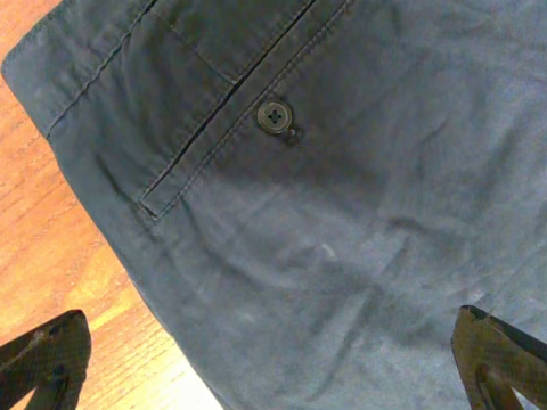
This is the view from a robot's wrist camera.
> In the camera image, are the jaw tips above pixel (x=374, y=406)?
Yes
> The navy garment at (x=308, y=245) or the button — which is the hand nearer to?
The navy garment
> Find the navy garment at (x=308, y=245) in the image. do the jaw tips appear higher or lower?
Lower
